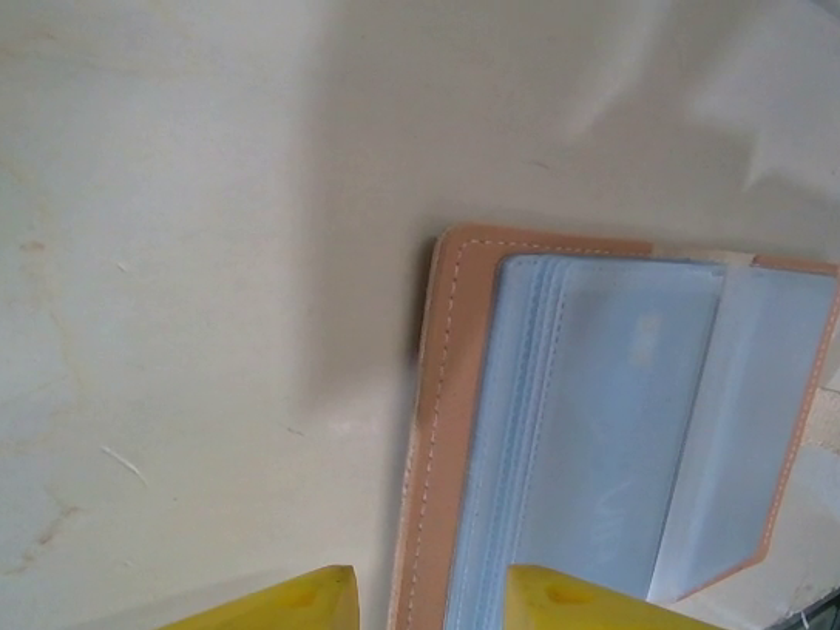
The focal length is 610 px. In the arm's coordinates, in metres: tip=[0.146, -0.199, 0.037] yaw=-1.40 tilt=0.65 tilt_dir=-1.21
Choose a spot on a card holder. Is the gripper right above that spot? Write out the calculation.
Card holder: pixel (616, 389)
Going straight down, the gripper lands at: (354, 527)
Offset right in the image ≈ 0.056 m
Offset up in the image ≈ 0.018 m
Image right, in the arm's axes = (cos(yaw), sin(yaw)) = (cos(-1.40), sin(-1.40)) = (0.170, -0.985)
Image up, in the arm's axes = (-sin(yaw), cos(yaw)) = (0.985, 0.170)
Move = offset right × image right + offset up × image up = 0.056 × (0.170, -0.985) + 0.018 × (0.985, 0.170) = (0.027, -0.052) m
Target = tip + move = (0.146, -0.199) + (0.027, -0.052) = (0.173, -0.251) m
Length of the move = √(0.027² + (-0.052)²) = 0.059 m
Lined up (within 0.02 m)? 0.059 ≥ 0.02, so no
